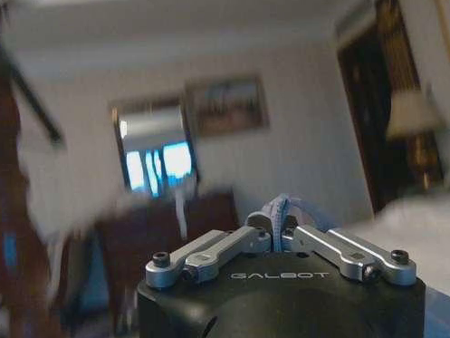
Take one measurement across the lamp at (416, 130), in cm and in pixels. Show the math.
Physical size ~ 58.7 cm
Edge pixels: (392, 96), (438, 160)
Size in pixels = sqrt((438 - 392)**2 + (160 - 96)**2) = 79 px
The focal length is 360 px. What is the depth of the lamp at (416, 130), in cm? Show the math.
Distance from the camera = focal length * physical size / size in pixels = 360 * 58.7 / 79 = 267.5 cm
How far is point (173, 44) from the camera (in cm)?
372.7
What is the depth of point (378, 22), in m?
3.243
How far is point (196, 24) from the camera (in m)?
3.515
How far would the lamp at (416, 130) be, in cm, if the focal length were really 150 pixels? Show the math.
Distance from the camera = focal length * physical size / size in pixels = 150 * 58.7 / 79 = 111.5 cm
